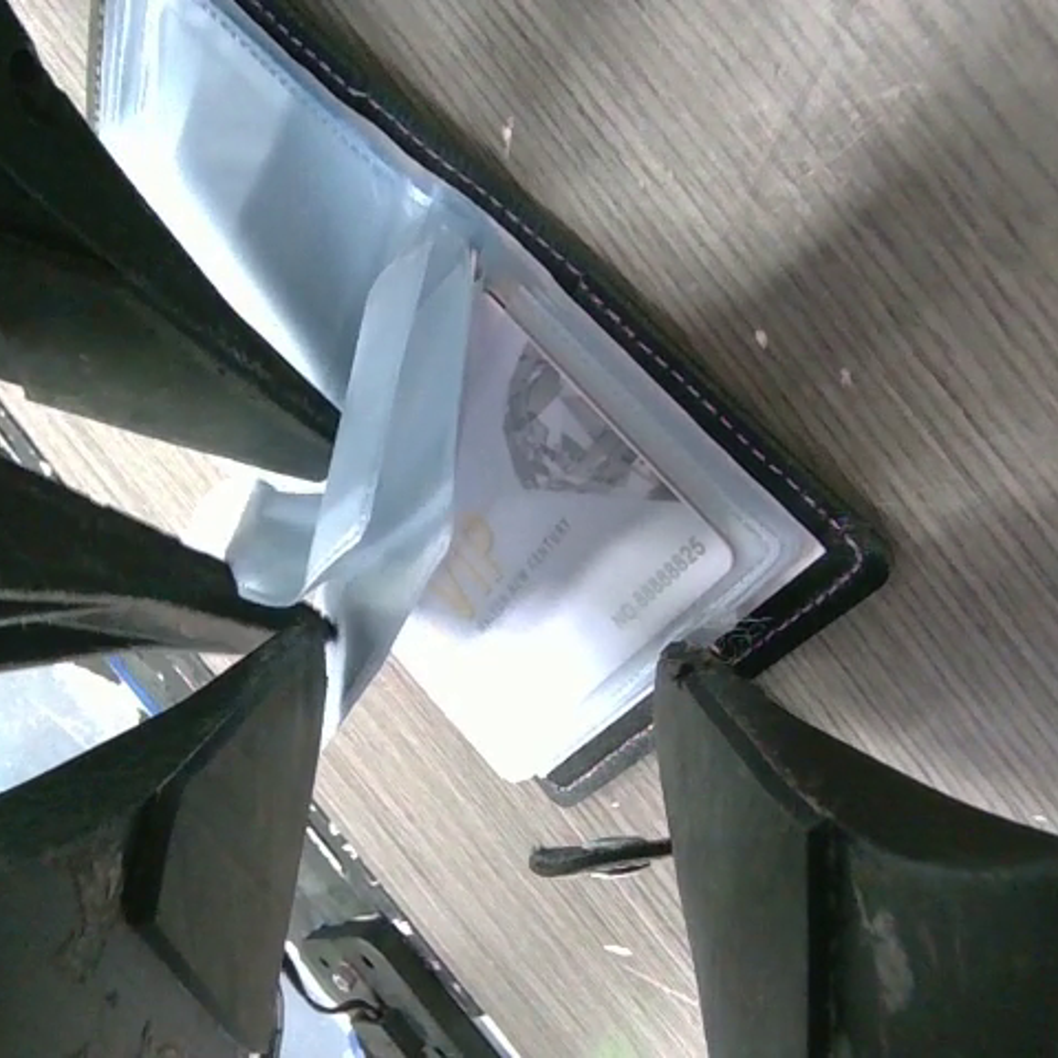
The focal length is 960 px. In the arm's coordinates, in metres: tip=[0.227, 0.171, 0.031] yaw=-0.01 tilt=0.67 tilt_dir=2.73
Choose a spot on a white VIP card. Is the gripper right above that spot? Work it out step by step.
White VIP card: pixel (583, 560)
Going straight down, the gripper lands at: (541, 604)
Offset right in the picture ≈ 0.007 m
Offset up in the picture ≈ 0.012 m
Picture right, in the arm's axes = (cos(yaw), sin(yaw)) = (cos(-0.01), sin(-0.01)) = (1.000, -0.010)
Picture up, in the arm's axes = (-sin(yaw), cos(yaw)) = (0.010, 1.000)
Move = offset right × picture right + offset up × picture up = 0.007 × (1.000, -0.010) + 0.012 × (0.010, 1.000) = (0.007, 0.012) m
New position = tip + move = (0.227, 0.171) + (0.007, 0.012) = (0.234, 0.183) m
Length of the move = √(0.007² + 0.012²) = 0.014 m
Lined up (within 0.02 m)? 0.014 < 0.02, so yes
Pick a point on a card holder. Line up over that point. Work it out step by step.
Card holder: pixel (305, 175)
Going straight down, the gripper lands at: (541, 604)
Offset right in the picture ≈ -0.050 m
Offset up in the picture ≈ 0.061 m
Picture right, in the arm's axes = (cos(yaw), sin(yaw)) = (cos(-0.01), sin(-0.01)) = (1.000, -0.010)
Picture up, in the arm's axes = (-sin(yaw), cos(yaw)) = (0.010, 1.000)
Move = offset right × picture right + offset up × picture up = -0.050 × (1.000, -0.010) + 0.061 × (0.010, 1.000) = (-0.049, 0.061) m
New position = tip + move = (0.227, 0.171) + (-0.049, 0.061) = (0.178, 0.232) m
Length of the move = √((-0.049)² + 0.061²) = 0.078 m
Lined up before moving (within 0.02 m)? 0.078 ≥ 0.02, so no
